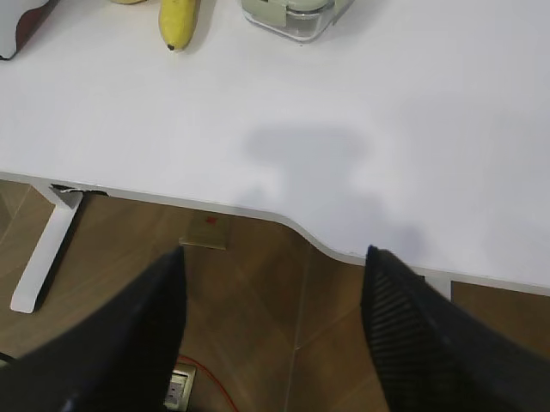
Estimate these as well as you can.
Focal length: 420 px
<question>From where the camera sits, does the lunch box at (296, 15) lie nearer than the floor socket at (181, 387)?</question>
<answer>yes</answer>
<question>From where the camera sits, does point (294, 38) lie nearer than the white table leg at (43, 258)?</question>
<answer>yes</answer>
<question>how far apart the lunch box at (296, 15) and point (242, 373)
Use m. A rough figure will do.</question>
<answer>Around 0.91 m.</answer>
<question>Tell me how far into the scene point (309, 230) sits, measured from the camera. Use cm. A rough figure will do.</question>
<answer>32 cm or so.</answer>
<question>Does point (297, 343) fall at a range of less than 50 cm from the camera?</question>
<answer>no</answer>
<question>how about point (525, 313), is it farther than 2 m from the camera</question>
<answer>no</answer>
